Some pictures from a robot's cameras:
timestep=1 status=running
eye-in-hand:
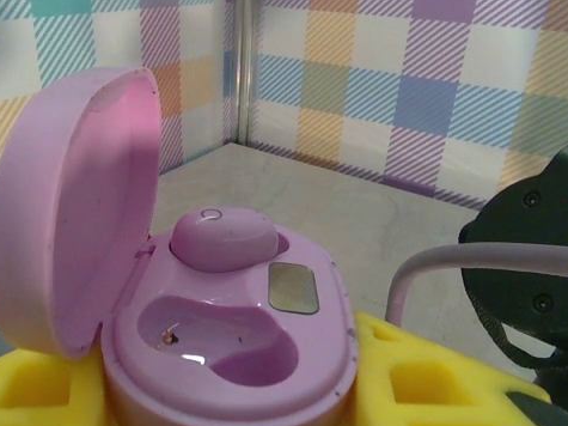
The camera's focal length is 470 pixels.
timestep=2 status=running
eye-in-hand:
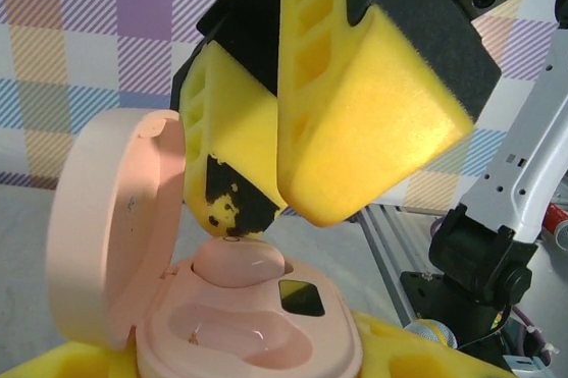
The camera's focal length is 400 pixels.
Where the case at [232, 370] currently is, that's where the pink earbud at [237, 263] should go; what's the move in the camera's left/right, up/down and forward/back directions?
left by 0 millimetres, down by 9 millimetres, back by 30 millimetres
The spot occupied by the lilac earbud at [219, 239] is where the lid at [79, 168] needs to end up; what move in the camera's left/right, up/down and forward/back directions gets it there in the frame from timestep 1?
right by 22 millimetres, down by 13 millimetres, forward by 12 millimetres
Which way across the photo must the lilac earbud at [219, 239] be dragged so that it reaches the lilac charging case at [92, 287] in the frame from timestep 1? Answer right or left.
left
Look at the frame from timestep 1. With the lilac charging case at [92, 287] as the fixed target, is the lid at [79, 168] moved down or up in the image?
down
